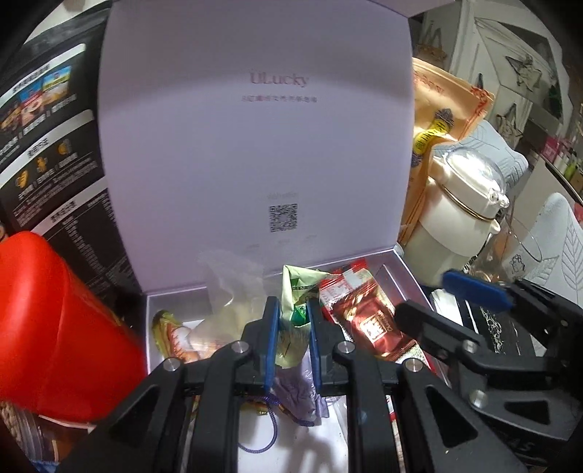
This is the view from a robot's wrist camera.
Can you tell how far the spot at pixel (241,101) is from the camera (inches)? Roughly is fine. 4 in.
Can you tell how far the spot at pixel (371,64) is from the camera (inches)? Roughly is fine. 4 in.
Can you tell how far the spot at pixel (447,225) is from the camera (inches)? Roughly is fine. 7 in.
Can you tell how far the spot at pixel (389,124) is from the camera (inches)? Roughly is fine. 5 in.
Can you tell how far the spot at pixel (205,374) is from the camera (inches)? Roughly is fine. 3 in.
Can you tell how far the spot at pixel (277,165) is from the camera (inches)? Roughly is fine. 5 in.
